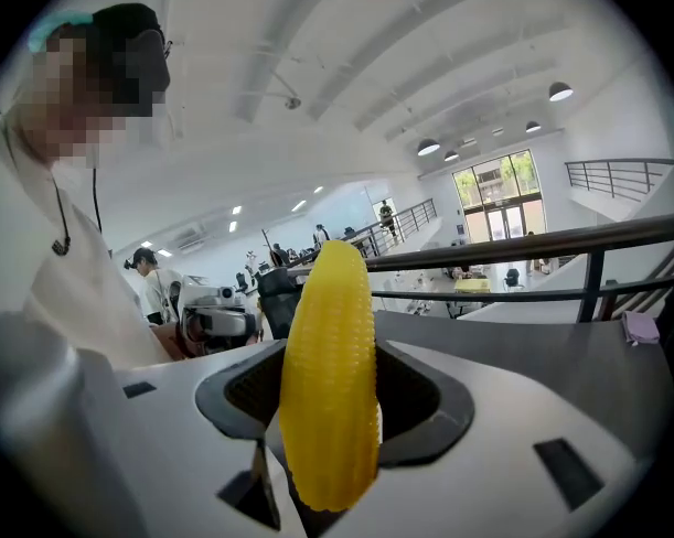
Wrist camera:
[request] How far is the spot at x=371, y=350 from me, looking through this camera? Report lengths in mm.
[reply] Approximately 82 millimeters.
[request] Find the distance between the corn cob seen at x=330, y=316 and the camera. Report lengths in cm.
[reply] 8 centimeters from the camera.
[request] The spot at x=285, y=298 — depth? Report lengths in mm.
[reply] 1114 millimeters.
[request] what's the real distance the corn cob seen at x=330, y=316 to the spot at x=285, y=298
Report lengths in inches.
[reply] It comes to 44 inches.
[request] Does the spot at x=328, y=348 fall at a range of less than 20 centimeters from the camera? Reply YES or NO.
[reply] YES.
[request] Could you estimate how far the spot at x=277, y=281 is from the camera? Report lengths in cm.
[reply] The camera is 108 centimeters from the spot at x=277, y=281.
